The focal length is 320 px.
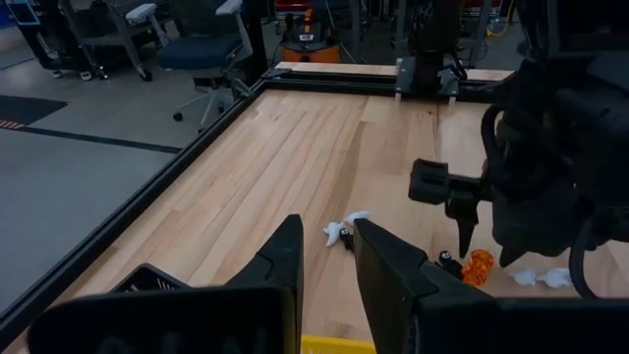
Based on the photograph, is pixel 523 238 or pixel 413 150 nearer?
pixel 523 238

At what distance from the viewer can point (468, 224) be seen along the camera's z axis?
30.4 centimetres

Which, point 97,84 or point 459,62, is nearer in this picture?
point 459,62

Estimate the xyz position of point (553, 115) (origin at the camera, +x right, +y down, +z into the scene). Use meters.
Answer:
(0.146, -0.040, 0.194)

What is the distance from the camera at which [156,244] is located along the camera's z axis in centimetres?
40.1

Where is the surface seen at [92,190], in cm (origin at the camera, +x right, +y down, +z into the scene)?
(-142.6, 6.5, 201.3)

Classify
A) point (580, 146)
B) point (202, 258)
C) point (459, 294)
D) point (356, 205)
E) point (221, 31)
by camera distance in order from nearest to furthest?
1. point (459, 294)
2. point (580, 146)
3. point (202, 258)
4. point (356, 205)
5. point (221, 31)

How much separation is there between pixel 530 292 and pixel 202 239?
369mm

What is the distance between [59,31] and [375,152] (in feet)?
14.648

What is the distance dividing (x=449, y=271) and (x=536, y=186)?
0.141m

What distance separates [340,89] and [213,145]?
31.0 centimetres

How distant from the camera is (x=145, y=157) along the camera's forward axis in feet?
7.477

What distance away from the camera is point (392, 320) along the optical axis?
7.6cm

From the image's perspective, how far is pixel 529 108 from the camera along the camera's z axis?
0.220m

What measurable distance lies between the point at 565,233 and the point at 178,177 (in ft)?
1.623

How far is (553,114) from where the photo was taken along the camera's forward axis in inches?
7.64

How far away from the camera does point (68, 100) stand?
10.765ft

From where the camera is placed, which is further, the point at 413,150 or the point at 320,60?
the point at 320,60

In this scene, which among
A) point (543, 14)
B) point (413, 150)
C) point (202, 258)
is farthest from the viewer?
point (413, 150)

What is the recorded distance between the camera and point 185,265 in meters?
0.372

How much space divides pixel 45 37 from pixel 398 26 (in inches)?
155.22

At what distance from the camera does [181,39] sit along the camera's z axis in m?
2.471

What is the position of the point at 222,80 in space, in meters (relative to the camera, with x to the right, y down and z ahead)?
(-0.791, -0.842, 2.678)
